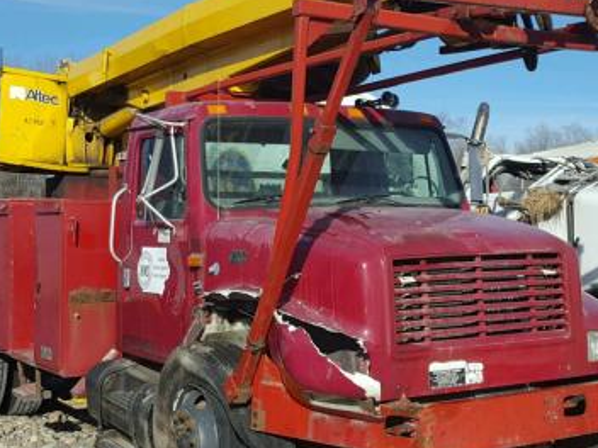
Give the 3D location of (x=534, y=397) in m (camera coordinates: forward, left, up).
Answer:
(5.47, -1.14, -0.84)

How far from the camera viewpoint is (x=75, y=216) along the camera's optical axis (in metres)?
7.85

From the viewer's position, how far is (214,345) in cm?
604

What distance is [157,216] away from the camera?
6.96 meters

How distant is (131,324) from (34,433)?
1846 mm

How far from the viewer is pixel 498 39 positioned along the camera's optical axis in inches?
218

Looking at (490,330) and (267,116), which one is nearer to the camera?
(490,330)

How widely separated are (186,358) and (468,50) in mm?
2452

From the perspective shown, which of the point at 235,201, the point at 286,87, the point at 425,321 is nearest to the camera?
the point at 425,321

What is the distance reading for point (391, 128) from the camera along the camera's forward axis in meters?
7.15

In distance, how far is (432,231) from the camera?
5655mm

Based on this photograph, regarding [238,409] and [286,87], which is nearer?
[238,409]

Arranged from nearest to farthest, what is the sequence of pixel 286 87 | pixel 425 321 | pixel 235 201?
pixel 425 321
pixel 235 201
pixel 286 87

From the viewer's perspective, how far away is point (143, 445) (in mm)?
6502

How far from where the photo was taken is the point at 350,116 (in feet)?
23.1

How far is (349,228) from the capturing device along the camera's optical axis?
225 inches

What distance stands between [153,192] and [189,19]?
6.38ft

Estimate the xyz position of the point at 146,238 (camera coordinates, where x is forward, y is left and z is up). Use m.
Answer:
(7.23, 0.97, -0.09)

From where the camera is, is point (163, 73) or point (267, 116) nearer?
point (267, 116)

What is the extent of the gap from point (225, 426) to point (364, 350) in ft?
2.98

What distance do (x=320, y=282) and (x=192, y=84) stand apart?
137 inches

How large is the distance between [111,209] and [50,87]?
320 cm

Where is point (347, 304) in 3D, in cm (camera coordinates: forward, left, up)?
(537, -23, -38)
